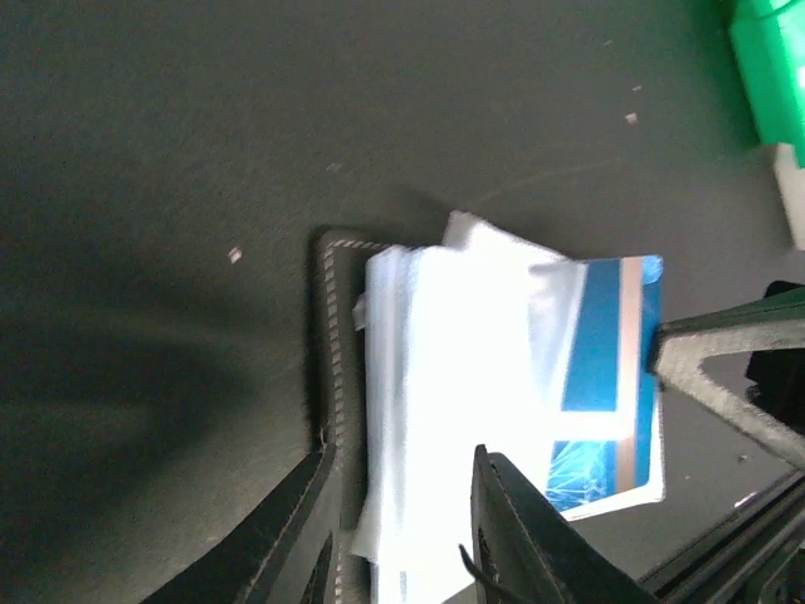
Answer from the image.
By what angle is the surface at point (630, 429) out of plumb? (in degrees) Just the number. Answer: 64
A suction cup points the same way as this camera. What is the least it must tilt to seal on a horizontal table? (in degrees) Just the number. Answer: 40
